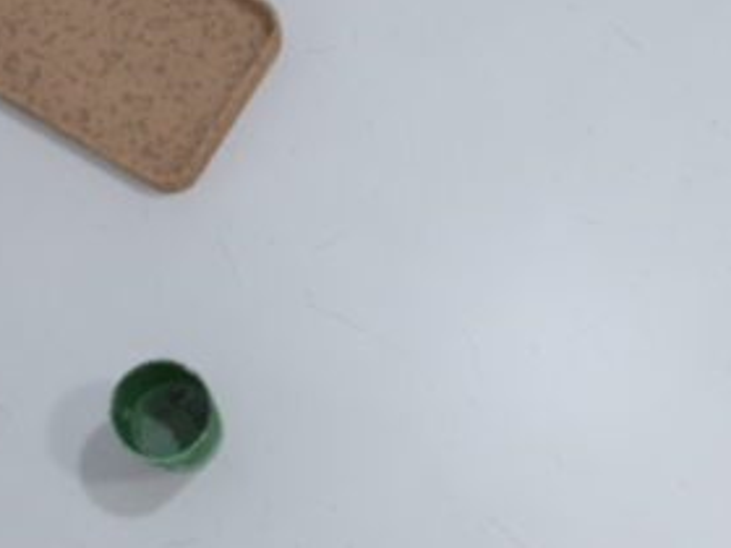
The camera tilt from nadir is 15 degrees.
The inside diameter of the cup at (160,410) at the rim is 1.8 in.
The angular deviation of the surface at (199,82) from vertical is 90 degrees.
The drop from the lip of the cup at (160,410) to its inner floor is 2.5 in.
